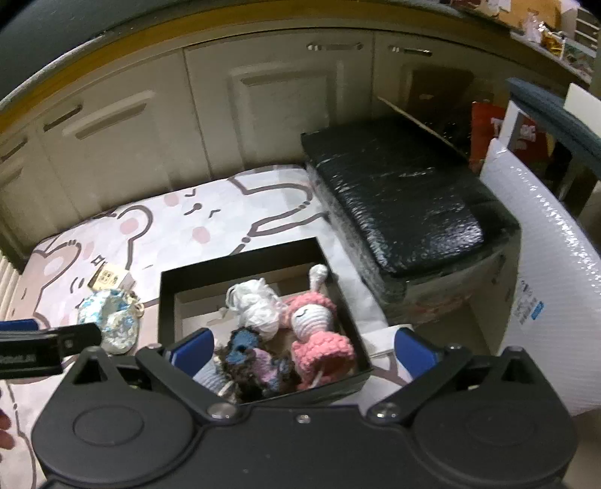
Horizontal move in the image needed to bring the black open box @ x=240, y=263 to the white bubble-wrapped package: right.
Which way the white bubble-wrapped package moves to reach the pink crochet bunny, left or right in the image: left.
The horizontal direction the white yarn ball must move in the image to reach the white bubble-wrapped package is right.
